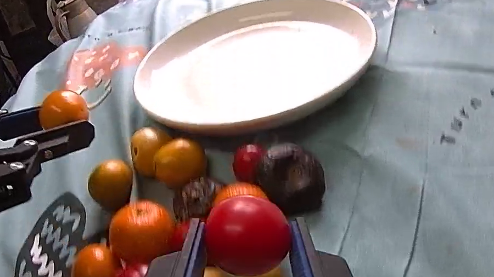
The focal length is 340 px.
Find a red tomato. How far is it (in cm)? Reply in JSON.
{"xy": [248, 225], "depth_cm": 10.9}
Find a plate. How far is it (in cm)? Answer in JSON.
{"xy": [166, 115], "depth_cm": 27.4}
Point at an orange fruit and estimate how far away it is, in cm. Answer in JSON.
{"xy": [63, 108], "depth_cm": 19.6}
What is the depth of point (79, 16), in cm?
101.3
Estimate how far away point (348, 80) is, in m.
0.253
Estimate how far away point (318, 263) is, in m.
0.089
